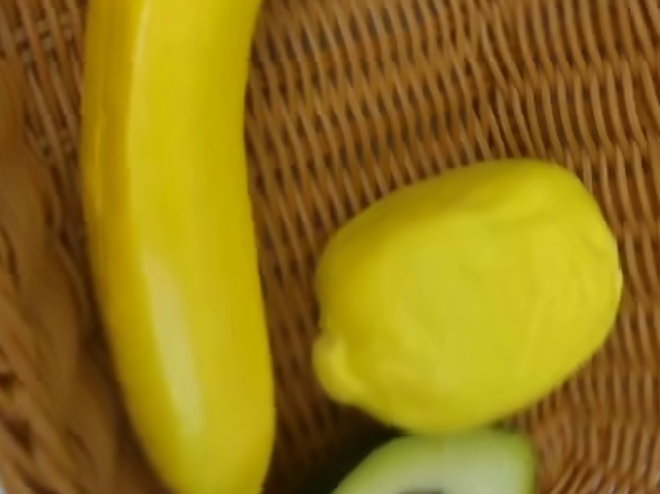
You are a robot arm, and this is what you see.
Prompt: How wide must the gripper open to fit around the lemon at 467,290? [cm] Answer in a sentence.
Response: The real width of the lemon at 467,290 is roughly 7 centimetres.

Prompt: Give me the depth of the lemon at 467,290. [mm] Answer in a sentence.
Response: The distance from the camera to the lemon at 467,290 is 221 millimetres.

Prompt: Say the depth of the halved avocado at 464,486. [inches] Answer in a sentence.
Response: From the viewpoint of this photo, the halved avocado at 464,486 is 10 inches away.

